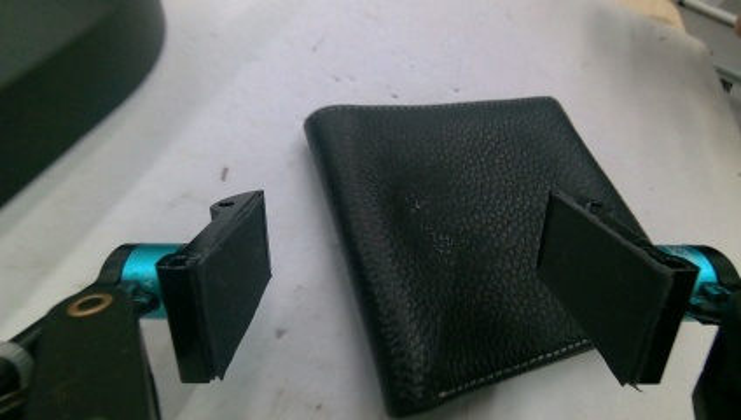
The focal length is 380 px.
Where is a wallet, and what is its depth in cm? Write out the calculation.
Location: (441, 174)
Edges: (451, 104), (529, 369)
Size in pixels = sqrt((529 - 451)^2 + (369 - 104)^2) = 276 px
Actual size: about 9.4 cm
Distance from the camera = focal length * actual size / size in pixels = 380 * 9.4 / 276 = 12.9 cm
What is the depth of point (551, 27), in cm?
23.2
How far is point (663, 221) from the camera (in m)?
0.16
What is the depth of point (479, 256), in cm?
11.4
